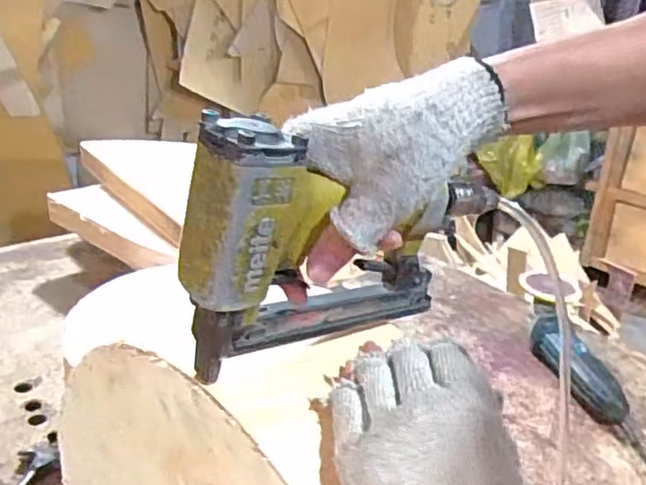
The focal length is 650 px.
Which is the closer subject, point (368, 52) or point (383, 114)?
point (383, 114)

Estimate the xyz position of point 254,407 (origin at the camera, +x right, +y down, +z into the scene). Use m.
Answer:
(-0.036, 0.087, 0.341)

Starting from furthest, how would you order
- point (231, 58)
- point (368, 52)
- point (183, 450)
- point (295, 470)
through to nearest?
point (368, 52)
point (231, 58)
point (183, 450)
point (295, 470)

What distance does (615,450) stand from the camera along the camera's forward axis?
81.8cm

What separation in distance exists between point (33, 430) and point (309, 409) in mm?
552

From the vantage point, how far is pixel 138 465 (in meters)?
0.42

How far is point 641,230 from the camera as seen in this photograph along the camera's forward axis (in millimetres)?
2381

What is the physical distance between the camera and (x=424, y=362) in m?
0.34

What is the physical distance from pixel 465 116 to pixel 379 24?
2.09 metres

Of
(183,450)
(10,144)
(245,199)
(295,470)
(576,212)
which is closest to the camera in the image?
(245,199)

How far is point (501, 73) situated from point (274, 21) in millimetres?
1811

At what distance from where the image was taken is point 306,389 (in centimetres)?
36.4

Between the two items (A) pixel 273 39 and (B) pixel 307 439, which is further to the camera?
(A) pixel 273 39

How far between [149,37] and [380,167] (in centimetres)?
162.7

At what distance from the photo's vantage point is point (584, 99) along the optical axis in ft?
1.19

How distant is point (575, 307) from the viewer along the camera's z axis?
196.3cm

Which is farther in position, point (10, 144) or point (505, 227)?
point (505, 227)

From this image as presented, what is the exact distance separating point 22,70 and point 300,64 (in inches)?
34.69

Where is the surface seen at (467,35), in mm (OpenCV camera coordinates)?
(550, -787, 2482)

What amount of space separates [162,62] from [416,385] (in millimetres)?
1684

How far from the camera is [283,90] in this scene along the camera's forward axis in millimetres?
2114

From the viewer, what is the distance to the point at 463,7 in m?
2.45

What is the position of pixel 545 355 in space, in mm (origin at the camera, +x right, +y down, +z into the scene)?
(336, 170, 977)
